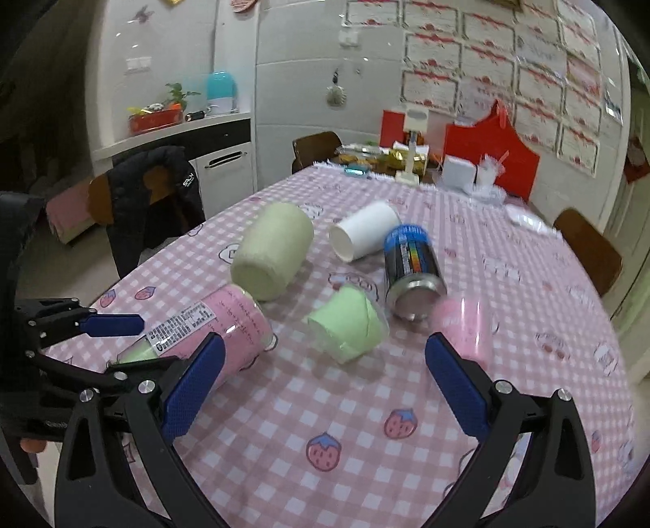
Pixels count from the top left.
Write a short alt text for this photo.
Robot grippers facing cups and a can
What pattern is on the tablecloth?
Pink and white checks with cartoon strawberries
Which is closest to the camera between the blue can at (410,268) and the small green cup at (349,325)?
The small green cup.
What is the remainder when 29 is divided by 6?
The remainder is 5, because 6 times 4 is 24.
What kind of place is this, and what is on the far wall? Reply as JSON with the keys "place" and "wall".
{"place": "indoor room", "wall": "rows of certificate-like papers"}
